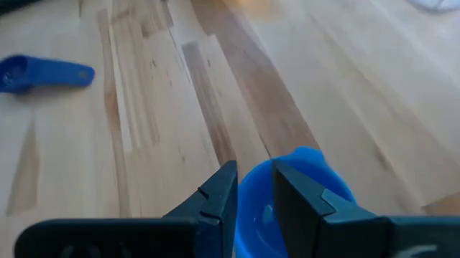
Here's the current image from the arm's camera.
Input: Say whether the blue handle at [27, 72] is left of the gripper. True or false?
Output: true
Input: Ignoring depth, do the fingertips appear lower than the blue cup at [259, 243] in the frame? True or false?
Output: False.
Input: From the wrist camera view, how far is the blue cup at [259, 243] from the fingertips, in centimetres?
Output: I'd put it at 8.9 cm.
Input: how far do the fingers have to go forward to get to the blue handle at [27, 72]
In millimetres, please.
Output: Around 188 mm to go.
